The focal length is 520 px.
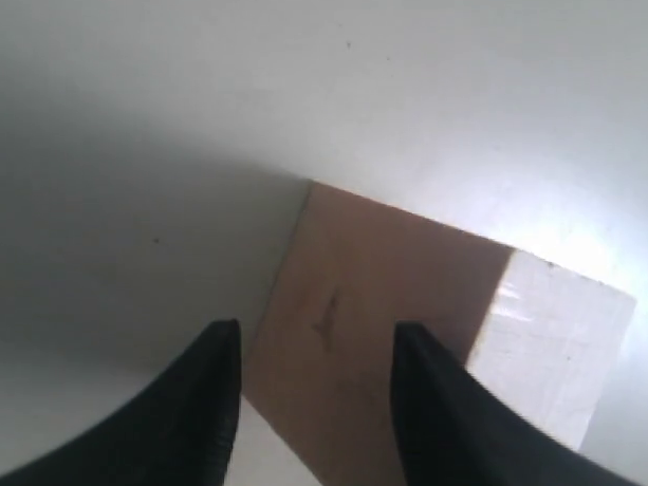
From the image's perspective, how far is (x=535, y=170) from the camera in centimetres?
25.1

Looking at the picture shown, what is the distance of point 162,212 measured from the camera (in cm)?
14.9

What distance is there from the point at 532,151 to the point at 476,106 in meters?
0.05

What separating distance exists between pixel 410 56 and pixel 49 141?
0.400 ft

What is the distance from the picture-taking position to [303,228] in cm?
17.2

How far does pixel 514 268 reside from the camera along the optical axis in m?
0.11

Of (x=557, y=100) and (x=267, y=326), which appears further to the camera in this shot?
(x=557, y=100)

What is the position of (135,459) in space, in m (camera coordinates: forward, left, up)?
(0.066, 0.023, -0.027)

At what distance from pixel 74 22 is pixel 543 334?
13.3 centimetres

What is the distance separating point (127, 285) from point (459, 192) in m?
0.14

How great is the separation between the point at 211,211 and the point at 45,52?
60mm

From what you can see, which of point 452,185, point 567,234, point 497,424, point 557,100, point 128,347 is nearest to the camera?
point 497,424

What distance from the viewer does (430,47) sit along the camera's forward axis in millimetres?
190

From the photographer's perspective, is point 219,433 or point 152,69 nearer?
point 219,433

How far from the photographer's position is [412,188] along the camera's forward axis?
0.20m

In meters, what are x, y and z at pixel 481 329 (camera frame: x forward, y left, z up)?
(0.106, -0.032, -0.017)

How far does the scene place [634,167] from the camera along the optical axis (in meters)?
0.31

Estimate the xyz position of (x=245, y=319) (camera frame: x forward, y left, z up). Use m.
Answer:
(0.177, 0.026, -0.026)

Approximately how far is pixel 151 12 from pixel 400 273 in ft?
0.30

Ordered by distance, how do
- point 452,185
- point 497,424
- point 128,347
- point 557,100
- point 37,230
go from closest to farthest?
point 497,424 < point 37,230 < point 128,347 < point 452,185 < point 557,100

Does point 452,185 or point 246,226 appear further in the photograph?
point 452,185

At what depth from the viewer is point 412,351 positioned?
10.3 cm

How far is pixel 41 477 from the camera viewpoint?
0.200ft
